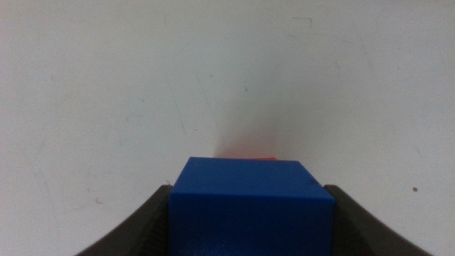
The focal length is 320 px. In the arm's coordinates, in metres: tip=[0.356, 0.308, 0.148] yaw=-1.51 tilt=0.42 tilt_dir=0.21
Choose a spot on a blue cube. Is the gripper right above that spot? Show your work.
Blue cube: pixel (248, 206)
Going straight down, the gripper lands at: (245, 213)
Gap right in the image ≈ 0.000 m
Gap up in the image ≈ 0.003 m
Image right, in the arm's axes = (cos(yaw), sin(yaw)) = (cos(-1.51), sin(-1.51)) = (0.061, -0.998)
Image up, in the arm's axes = (-sin(yaw), cos(yaw)) = (0.998, 0.061)
Move = gap right · image right + gap up · image up = 0.000 · (0.061, -0.998) + 0.003 · (0.998, 0.061) = (0.003, 0.000) m
New position = tip + move = (0.356, 0.308) + (0.003, 0.000) = (0.359, 0.308) m
Length of the move = √(0.003² + 0.000²) = 0.003 m
Lined up (within 0.02 m)? 0.003 < 0.02, so yes
